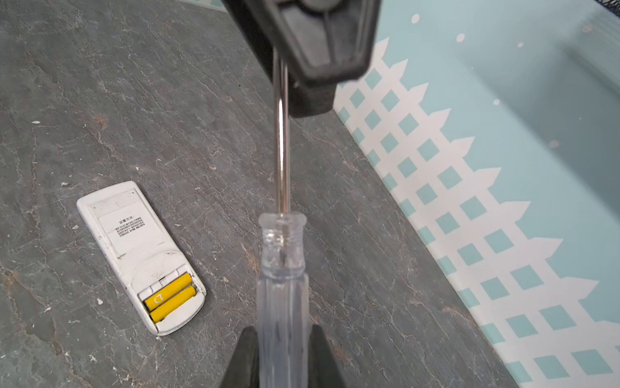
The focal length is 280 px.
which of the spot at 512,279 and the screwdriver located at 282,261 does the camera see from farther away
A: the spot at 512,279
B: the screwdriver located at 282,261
A
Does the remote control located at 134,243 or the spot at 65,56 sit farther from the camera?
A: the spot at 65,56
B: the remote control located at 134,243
A
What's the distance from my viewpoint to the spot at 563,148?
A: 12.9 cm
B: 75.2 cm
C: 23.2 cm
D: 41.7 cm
D
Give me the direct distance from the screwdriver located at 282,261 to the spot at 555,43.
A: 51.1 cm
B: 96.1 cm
A
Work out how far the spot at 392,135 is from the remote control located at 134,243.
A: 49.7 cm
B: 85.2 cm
A
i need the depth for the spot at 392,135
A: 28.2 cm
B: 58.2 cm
B
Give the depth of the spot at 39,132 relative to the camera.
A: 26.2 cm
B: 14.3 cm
A
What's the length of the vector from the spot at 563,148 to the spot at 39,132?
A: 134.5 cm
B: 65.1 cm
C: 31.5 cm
B
